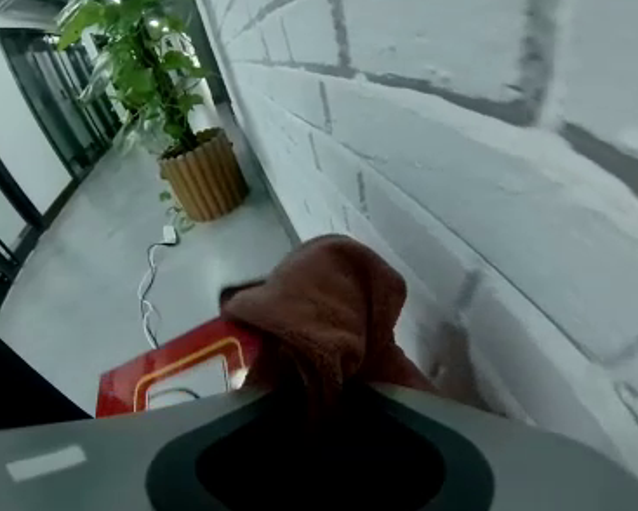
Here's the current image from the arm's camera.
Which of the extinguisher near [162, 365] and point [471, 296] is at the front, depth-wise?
point [471, 296]
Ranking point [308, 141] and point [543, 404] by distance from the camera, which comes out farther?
point [308, 141]
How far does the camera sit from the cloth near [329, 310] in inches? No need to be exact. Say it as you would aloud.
four inches
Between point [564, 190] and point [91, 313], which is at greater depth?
point [91, 313]
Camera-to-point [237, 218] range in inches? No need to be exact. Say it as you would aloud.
forty-nine inches
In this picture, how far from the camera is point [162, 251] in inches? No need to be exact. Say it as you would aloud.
forty-nine inches
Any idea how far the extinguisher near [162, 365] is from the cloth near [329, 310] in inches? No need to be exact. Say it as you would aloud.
five inches
